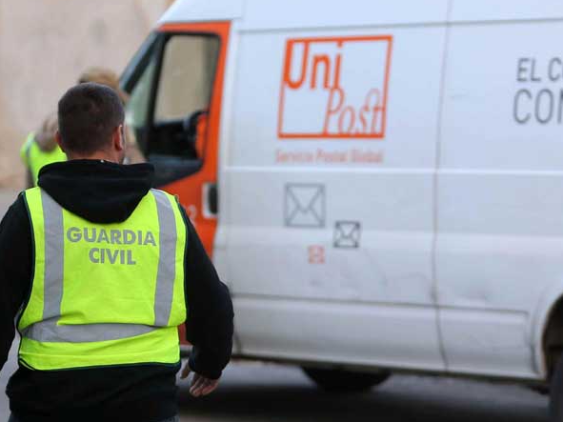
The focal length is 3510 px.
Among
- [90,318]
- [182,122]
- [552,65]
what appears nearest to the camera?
[90,318]

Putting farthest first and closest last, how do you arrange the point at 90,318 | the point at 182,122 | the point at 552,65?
1. the point at 182,122
2. the point at 552,65
3. the point at 90,318

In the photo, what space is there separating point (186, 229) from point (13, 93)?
3110 centimetres

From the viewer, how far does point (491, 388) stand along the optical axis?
19619mm

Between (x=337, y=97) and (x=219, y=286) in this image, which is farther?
(x=337, y=97)

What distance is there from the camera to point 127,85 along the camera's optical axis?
1719 cm

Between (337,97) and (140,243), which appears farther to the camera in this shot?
(337,97)

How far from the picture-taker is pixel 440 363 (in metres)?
14.8

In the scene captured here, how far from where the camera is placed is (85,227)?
25.0 feet

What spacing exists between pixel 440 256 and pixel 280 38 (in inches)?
65.2

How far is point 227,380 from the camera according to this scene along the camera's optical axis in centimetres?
1982

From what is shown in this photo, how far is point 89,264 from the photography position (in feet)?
24.9

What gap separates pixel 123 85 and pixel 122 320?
9592mm

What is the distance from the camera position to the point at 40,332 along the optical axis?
300 inches

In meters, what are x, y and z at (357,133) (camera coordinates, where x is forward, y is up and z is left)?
(15.04, 0.33, -0.33)

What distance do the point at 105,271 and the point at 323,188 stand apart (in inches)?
301

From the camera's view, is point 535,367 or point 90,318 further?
point 535,367

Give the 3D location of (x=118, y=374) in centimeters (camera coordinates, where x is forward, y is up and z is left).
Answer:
(758, -35, 35)

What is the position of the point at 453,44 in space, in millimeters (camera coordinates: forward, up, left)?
(14544, 692, -716)

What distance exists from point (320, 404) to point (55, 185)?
1074 centimetres

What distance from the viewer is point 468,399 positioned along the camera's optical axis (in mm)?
18872

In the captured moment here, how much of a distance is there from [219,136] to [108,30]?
67.6 feet

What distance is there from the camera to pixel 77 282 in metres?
7.60
